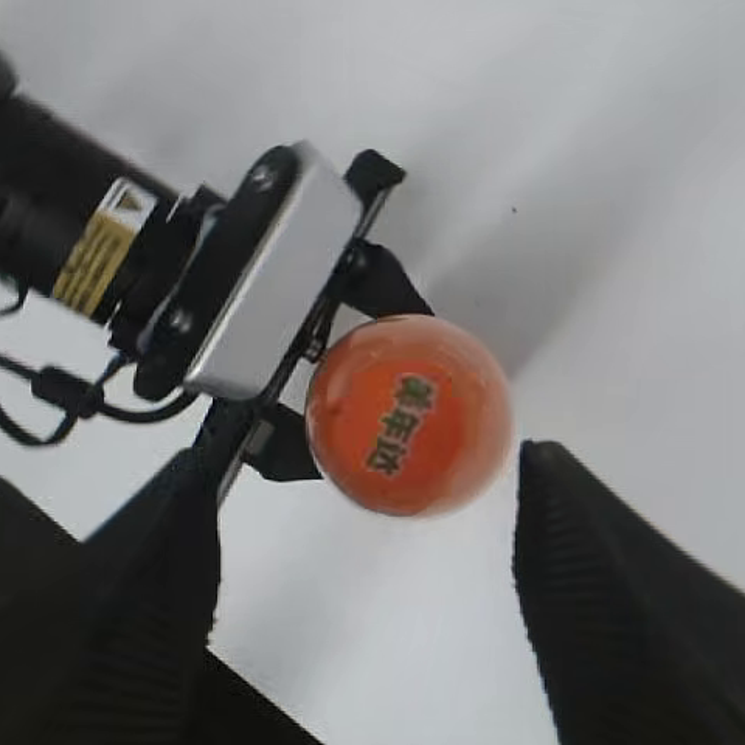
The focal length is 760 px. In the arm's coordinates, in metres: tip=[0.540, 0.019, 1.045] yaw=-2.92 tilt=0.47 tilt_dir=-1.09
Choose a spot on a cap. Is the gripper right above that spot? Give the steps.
Cap: pixel (408, 413)
Going straight down, the gripper lands at: (395, 467)
Gap right in the image ≈ 0.003 m
Gap up in the image ≈ 0.012 m
Image right, in the arm's axes = (cos(yaw), sin(yaw)) = (cos(-2.92), sin(-2.92)) = (-0.976, -0.220)
Image up, in the arm's axes = (-sin(yaw), cos(yaw)) = (0.220, -0.976)
Move = gap right · image right + gap up · image up = 0.003 · (-0.976, -0.220) + 0.012 · (0.220, -0.976) = (0.000, -0.012) m
New position = tip + move = (0.540, 0.019) + (0.000, -0.012) = (0.540, 0.007) m
Distance to move = √(0.000² + (-0.012)²) = 0.012 m
Lined up (within 0.02 m)? 0.012 < 0.02, so yes
